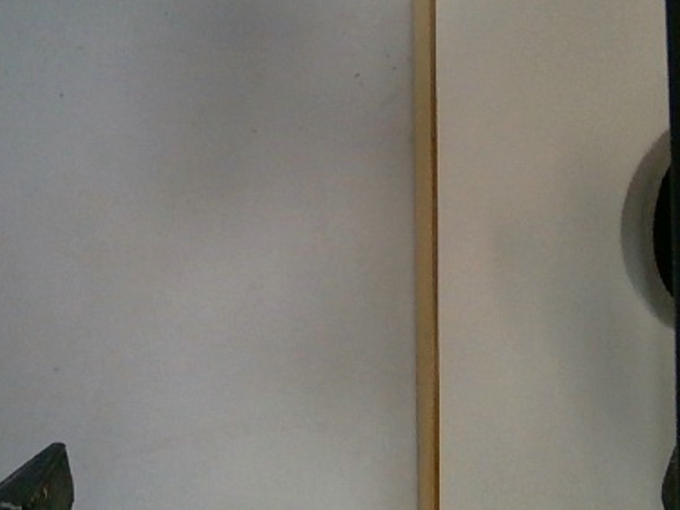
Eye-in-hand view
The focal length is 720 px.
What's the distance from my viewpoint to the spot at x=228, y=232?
~21.9 centimetres
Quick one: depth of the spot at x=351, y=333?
~23.2 centimetres
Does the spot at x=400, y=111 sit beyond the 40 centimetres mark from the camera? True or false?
False
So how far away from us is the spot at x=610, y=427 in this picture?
~15.3 centimetres
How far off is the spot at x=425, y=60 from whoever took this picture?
~23.7 centimetres
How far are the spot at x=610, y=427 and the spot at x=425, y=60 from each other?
~13.3 centimetres
